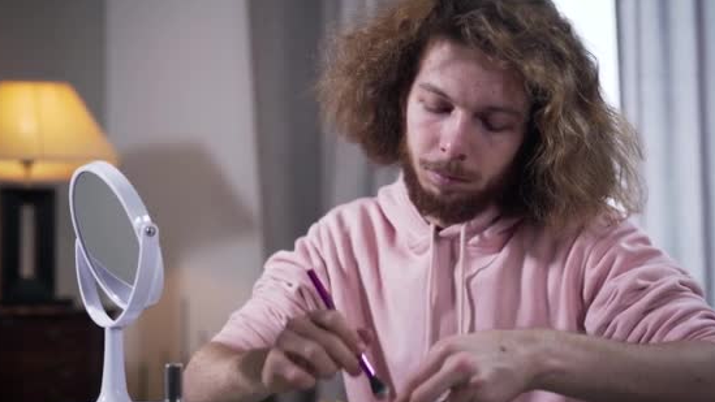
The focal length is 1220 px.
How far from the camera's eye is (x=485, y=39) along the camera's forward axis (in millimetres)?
1708

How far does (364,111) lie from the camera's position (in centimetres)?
197

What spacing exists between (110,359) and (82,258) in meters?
0.13

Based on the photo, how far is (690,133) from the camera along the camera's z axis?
2567 mm

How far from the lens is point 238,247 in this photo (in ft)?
12.5

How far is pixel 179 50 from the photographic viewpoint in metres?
3.93

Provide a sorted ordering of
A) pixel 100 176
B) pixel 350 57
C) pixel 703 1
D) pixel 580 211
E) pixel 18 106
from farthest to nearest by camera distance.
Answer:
pixel 18 106, pixel 703 1, pixel 350 57, pixel 580 211, pixel 100 176

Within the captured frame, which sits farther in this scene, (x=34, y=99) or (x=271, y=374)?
(x=34, y=99)

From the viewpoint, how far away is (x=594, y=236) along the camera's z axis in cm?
165

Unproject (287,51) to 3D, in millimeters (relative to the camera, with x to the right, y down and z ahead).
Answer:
(-203, -433, 3529)

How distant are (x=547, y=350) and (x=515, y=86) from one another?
19.2 inches

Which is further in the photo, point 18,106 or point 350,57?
point 18,106

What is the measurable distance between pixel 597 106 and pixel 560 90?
120 millimetres

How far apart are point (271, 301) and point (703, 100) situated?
48.9 inches

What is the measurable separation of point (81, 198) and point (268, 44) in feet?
7.65

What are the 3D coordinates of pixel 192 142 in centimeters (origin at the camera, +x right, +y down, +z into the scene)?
(-53, -19, 391)

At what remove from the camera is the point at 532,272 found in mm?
1674

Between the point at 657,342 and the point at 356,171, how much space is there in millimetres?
1857

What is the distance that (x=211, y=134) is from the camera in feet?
12.7

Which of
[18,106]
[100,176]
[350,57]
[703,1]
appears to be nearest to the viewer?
[100,176]

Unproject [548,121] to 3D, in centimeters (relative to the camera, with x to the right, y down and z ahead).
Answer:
(27, -11, 170)

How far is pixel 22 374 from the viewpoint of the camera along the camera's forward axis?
347cm

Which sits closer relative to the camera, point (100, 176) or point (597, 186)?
point (100, 176)
